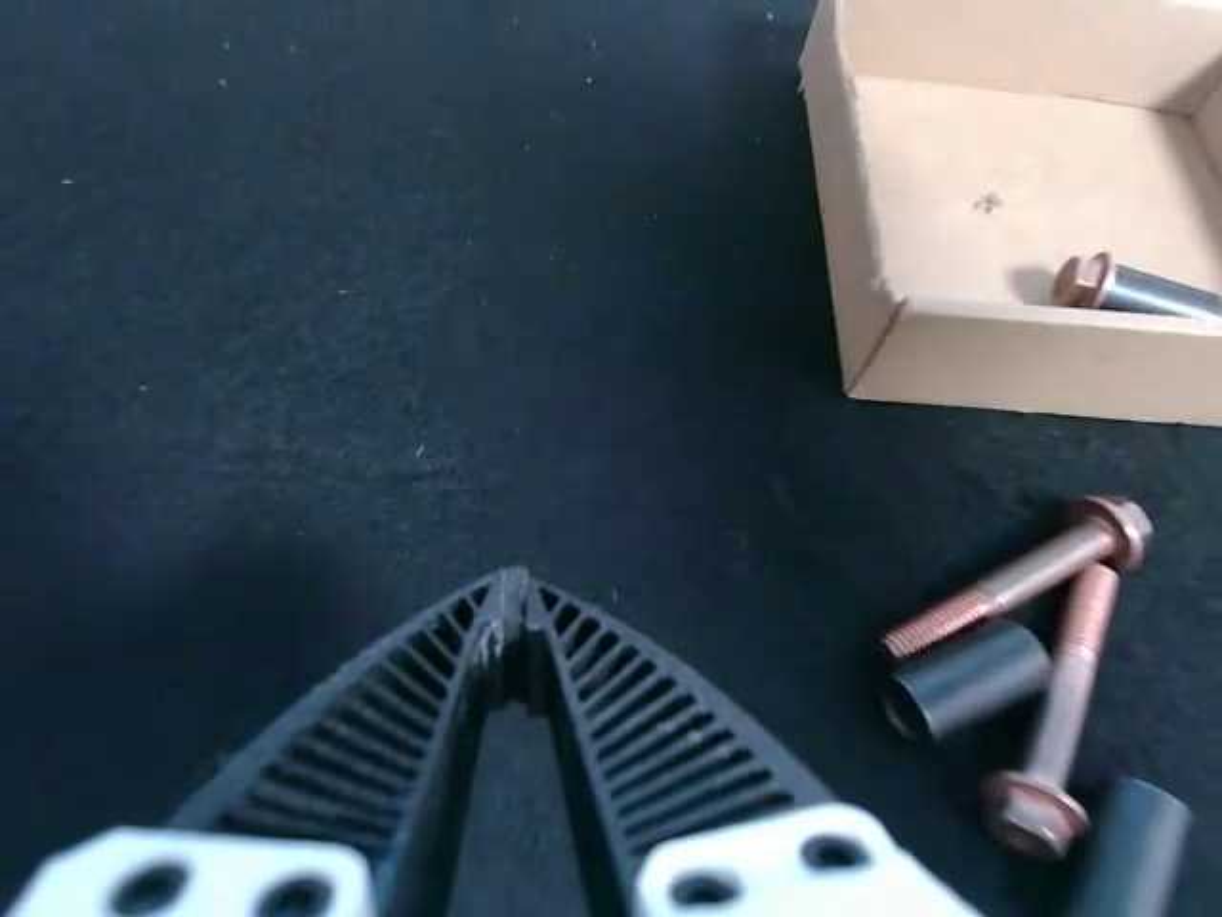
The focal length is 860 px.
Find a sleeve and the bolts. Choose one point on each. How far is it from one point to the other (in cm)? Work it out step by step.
Sleeve: at (967, 681), depth: about 18.2 cm
Bolts: at (1020, 577), depth: about 20.0 cm
Difference across the image: about 2.8 cm
Depth difference = 20.0 - 18.2 = 1.8 cm
Total distance = sqrt(difference across the image^2 + depth difference^2) = sqrt(2.8^2 + 1.8^2) = 3.3 cm
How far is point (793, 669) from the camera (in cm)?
19.4
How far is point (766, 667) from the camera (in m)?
0.194
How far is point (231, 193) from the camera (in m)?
0.258
